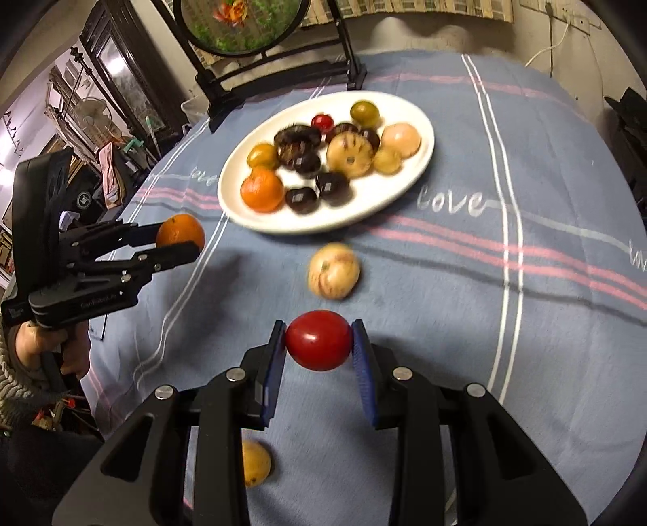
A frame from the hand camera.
Question: Consider two claims. First: the red tomato at (319, 340) is farther from the lens than the pale striped fruit at (334, 270). Second: the pale striped fruit at (334, 270) is farther from the lens than the red tomato at (319, 340). Which one is wrong, the second claim or the first claim?
Answer: the first claim

Question: Which of the yellow fruit at (255, 463) or the pale striped fruit at (334, 270) has the larger y coordinate if y increases downward in the image?
Answer: the yellow fruit

Question: For a loop over y counting down from height-1 in top-left-origin pixel coordinates, which is reached first, the yellow fruit at (255, 463) or the red tomato at (319, 340)?
Answer: the yellow fruit

Question: Assuming the red tomato at (319, 340) and the pale striped fruit at (334, 270) were identical in real size, which would cover more pixels, the pale striped fruit at (334, 270) or the red tomato at (319, 340)?
Answer: the red tomato

